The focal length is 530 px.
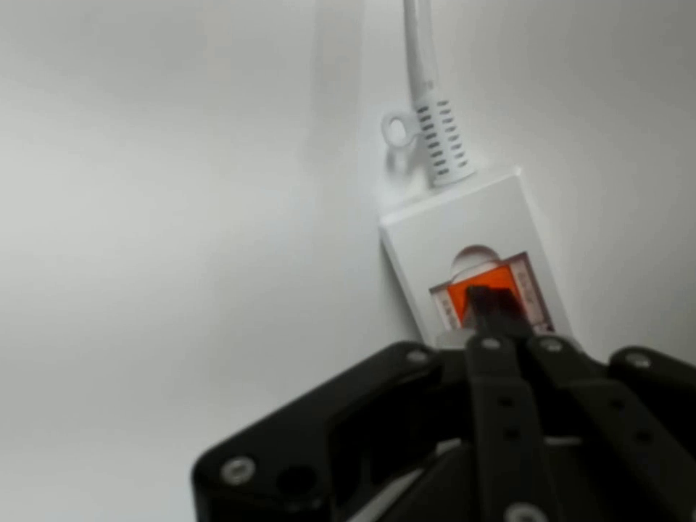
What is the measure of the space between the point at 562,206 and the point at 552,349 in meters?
0.092

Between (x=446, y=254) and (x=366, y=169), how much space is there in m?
0.055

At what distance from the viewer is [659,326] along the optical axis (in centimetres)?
20.1

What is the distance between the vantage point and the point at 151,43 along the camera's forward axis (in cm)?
20.1

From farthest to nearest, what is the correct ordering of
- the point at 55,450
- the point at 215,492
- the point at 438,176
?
the point at 55,450 → the point at 438,176 → the point at 215,492

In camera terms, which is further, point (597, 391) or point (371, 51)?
point (371, 51)

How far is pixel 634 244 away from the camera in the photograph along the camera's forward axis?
0.643ft

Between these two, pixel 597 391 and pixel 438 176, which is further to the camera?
pixel 438 176

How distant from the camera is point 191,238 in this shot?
0.700ft

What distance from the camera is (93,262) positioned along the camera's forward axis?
0.719 ft

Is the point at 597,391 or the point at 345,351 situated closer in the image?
the point at 597,391

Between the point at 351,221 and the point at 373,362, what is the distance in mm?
96

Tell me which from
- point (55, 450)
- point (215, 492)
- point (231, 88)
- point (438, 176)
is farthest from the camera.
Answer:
point (55, 450)

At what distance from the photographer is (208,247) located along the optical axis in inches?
8.40

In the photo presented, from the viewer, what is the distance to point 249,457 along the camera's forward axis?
0.295ft

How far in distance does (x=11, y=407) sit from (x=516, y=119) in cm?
23.5

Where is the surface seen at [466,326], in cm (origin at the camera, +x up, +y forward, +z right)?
(-1.9, 15.4, 3.5)

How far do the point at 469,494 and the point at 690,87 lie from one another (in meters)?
0.178

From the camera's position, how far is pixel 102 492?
9.40 inches

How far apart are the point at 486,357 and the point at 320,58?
13.0 centimetres

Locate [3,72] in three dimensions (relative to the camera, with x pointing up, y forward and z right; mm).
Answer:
(69, 208, -126)

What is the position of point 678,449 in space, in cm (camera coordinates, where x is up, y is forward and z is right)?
(-3.0, 8.1, 5.3)

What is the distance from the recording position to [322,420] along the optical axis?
98mm
